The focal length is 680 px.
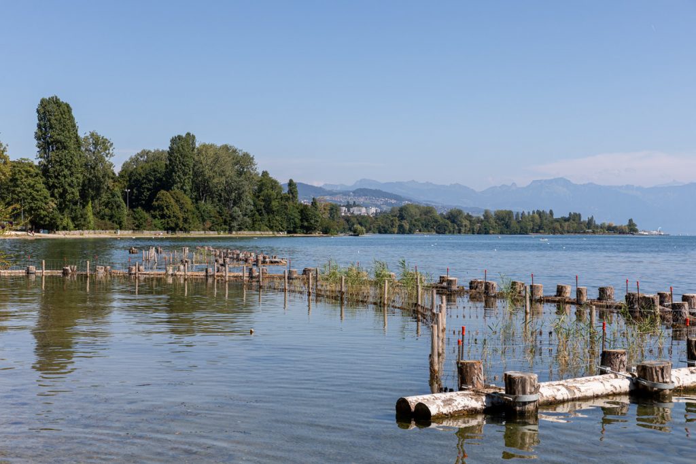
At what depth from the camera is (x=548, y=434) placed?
13609 millimetres

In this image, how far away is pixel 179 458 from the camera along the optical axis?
1198cm

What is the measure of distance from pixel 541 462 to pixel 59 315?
24484mm

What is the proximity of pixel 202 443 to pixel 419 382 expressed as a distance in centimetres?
679

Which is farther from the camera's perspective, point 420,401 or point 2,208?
point 2,208

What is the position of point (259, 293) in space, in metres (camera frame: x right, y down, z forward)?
(-5.39, 3.79, 41.59)

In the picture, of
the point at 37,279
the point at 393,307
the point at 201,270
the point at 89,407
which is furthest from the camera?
the point at 201,270

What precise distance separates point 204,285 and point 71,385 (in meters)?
30.4

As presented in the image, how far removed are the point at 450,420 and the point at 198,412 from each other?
17.8ft

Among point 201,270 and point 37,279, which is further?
point 201,270

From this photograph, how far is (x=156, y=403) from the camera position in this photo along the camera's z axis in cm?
1545

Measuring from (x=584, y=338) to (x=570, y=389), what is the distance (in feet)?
25.8

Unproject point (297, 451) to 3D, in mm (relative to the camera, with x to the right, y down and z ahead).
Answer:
(-933, 4045, 12508)

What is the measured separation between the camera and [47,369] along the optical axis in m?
18.8

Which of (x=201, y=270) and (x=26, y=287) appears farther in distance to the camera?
(x=201, y=270)

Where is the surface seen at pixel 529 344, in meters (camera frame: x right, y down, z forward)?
(5.49, 3.41, 20.50)

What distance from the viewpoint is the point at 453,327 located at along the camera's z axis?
28.0 m

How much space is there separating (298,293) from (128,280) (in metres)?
16.6

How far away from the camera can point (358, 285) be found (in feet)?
129

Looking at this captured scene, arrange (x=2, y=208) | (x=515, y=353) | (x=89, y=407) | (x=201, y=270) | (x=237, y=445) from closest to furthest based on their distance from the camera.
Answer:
(x=237, y=445)
(x=89, y=407)
(x=515, y=353)
(x=2, y=208)
(x=201, y=270)

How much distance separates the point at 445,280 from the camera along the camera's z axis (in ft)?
143

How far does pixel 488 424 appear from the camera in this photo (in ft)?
46.4

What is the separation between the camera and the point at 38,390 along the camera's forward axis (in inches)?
650
